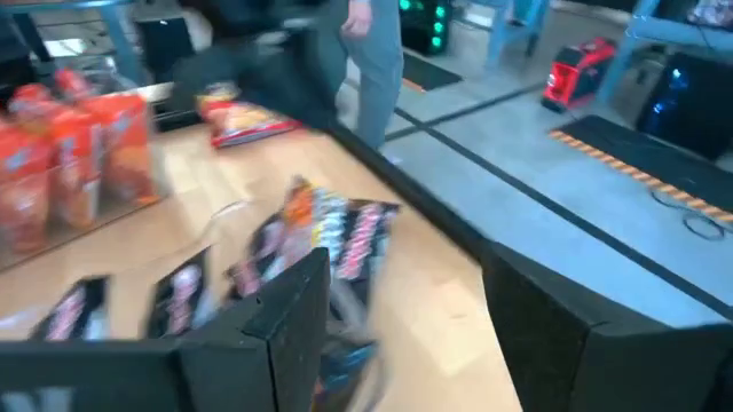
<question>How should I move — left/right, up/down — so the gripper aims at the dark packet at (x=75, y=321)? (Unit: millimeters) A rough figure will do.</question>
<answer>It needs 156 millimeters to the left and 62 millimeters down.</answer>
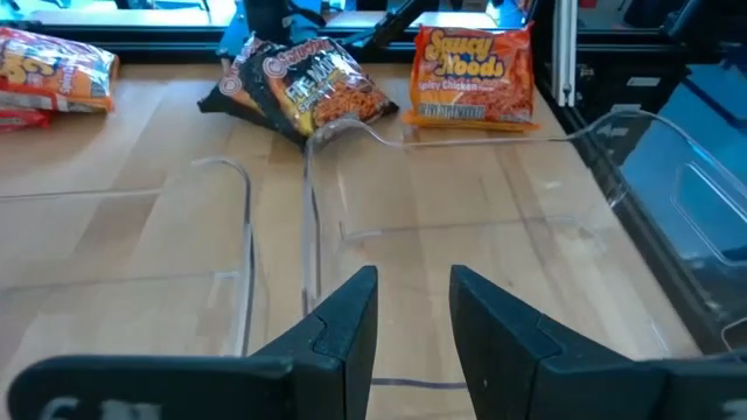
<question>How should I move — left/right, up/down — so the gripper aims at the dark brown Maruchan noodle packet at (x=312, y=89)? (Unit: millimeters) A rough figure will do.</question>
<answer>It needs 75 millimeters to the left and 44 millimeters up.</answer>
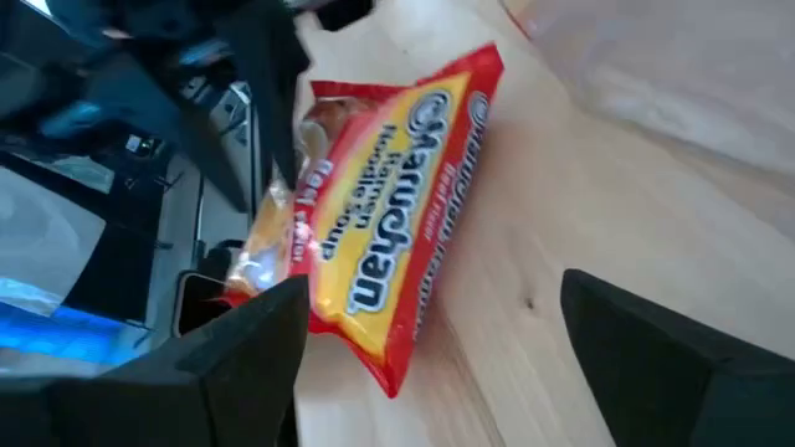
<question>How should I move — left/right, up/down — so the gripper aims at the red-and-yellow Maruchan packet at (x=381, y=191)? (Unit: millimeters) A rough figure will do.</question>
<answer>It needs 18 millimeters to the left and 7 millimeters up.</answer>
